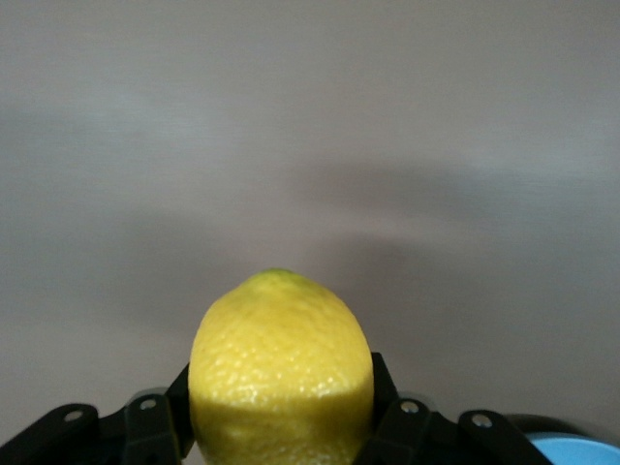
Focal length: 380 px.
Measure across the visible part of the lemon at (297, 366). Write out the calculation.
Real size ≈ 5.7 cm
Edges: (190, 366), (371, 366)
Size in the image = 371 - 190 = 181 px
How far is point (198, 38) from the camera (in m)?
0.235
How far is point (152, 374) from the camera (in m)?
0.276
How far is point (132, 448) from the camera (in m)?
0.090
